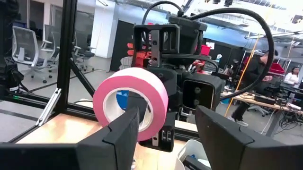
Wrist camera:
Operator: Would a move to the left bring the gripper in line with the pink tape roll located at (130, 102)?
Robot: Yes.
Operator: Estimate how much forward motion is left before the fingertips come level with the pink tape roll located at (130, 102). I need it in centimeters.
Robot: 4.5
